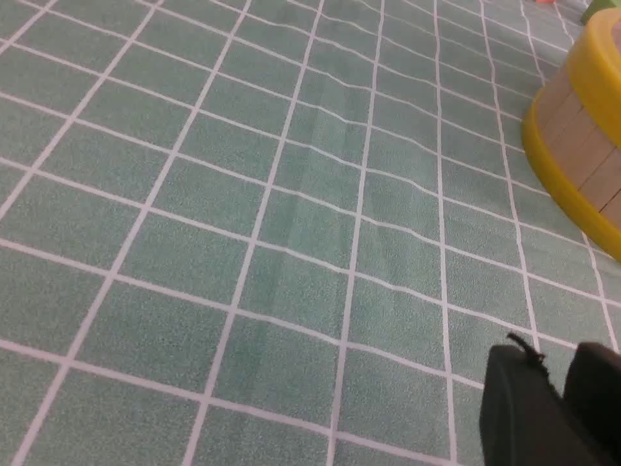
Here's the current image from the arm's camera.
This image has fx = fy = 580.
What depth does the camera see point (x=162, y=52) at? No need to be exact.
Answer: About 33 centimeters.
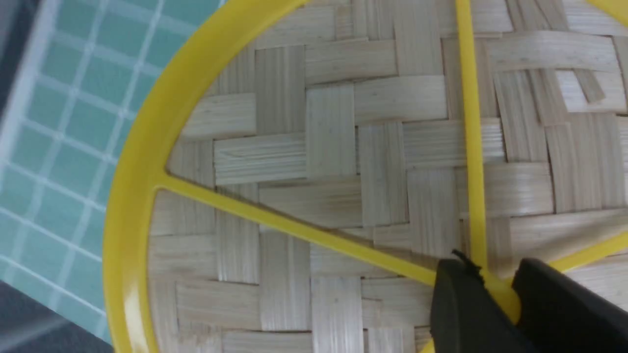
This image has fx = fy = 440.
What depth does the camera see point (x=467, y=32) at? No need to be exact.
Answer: About 13 centimeters.
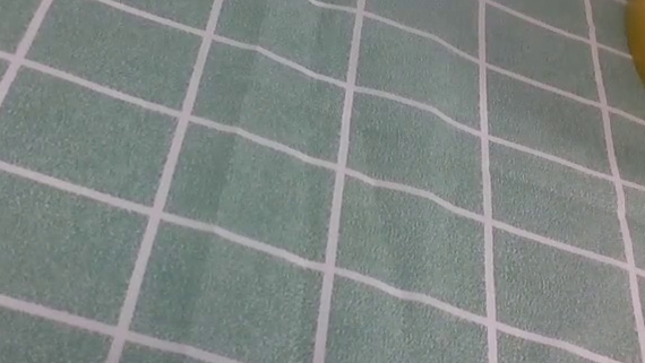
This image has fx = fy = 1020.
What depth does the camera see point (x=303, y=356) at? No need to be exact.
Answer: About 24 centimeters.
